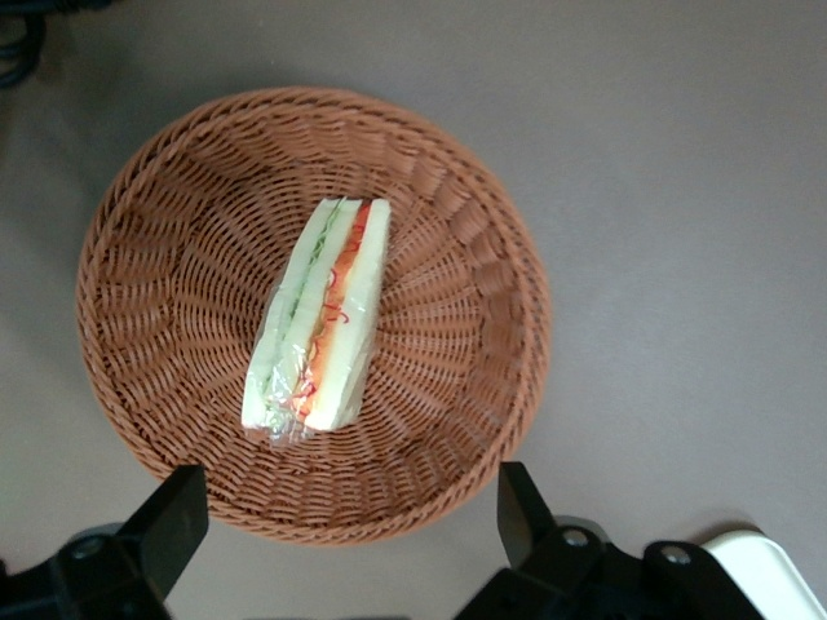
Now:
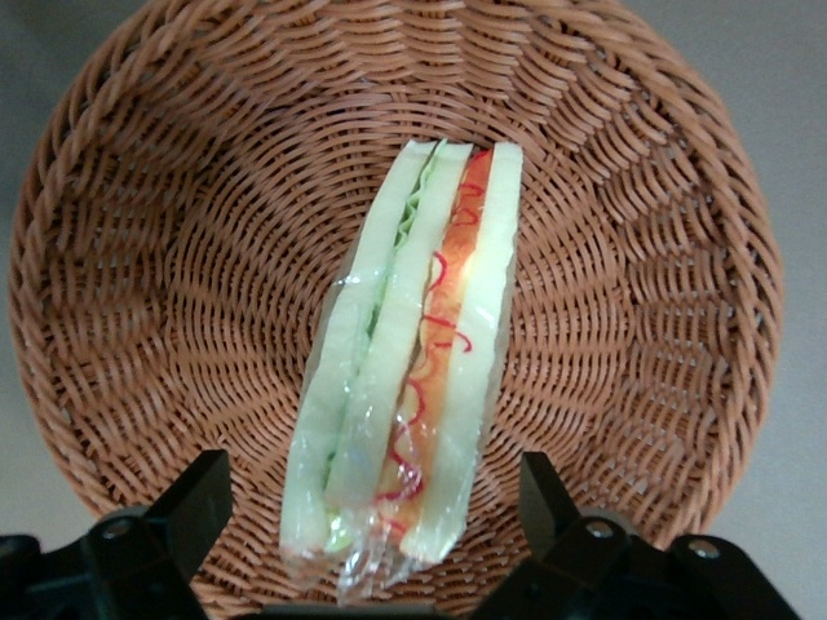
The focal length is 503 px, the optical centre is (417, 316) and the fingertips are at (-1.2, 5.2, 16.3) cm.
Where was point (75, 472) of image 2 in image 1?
[118, 418]
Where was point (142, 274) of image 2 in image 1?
[157, 289]
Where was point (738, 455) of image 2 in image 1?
[534, 386]
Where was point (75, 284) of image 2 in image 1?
[116, 297]
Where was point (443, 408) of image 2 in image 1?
[330, 351]
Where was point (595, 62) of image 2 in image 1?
[422, 154]
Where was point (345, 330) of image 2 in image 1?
[277, 312]
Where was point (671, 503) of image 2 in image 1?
[501, 421]
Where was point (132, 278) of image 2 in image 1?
[151, 291]
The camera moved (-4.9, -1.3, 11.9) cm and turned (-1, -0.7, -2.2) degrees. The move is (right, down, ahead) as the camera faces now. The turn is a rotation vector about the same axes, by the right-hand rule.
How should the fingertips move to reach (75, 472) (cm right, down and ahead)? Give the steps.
Same point in image 1: (118, 418)
Lens distortion: small
Without the rotation = (118, 418) rotated by (1, 0.7, 2.2) degrees = (124, 397)
Parallax in y = 397 - 472 = -75 px
Pixels from centre = 397 - 316 = 81 px
Depth = (focal length * move down - pixels from centre * move ahead) / parallax = (503 * (-1.3) - 81 * 11.9) / (-75) = (-653.9 - 963.9) / (-75) = -1617.8 / (-75) = 21.6 cm
Right of the camera = (x - centre x) * depth / focal length = (75 - 417) * 21.6 / 503 = -14.7 cm
Down from the camera = (y - centre y) * depth / focal length = (472 - 316) * 21.6 / 503 = 6.7 cm
Offset = (right, down, depth) - fingertips = (-14.7, 6.7, 21.6) - (-1.2, 5.2, 16.3) = (-13.5, 1.5, 5.3) cm
Between the fingers? no
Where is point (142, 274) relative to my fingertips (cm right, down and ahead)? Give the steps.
Same point in image 1: (157, 289)
Lens distortion: small
Without the rotation = (157, 289) rotated by (1, 0.7, 2.2) degrees = (166, 271)
Parallax in x = 166 - 142 = 24 px
Pixels from centre = 166 - 417 = -251 px
Depth = (focal length * move right - pixels from centre * move ahead) / parallax = (503 * (-4.9) - (-251) * 11.9) / 24 = (-2464.7 - (-2986.9)) / 24 = 522.2 / 24 = 21.8 cm
Right of the camera = (x - centre x) * depth / focal length = (142 - 417) * 21.8 / 503 = -11.9 cm
Down from the camera = (y - centre y) * depth / focal length = (274 - 316) * 21.8 / 503 = -1.8 cm
Offset = (right, down, depth) - fingertips = (-11.9, -1.8, 21.8) - (-1.2, 5.2, 16.3) = (-10.7, -7.0, 5.5) cm
Between the fingers? no
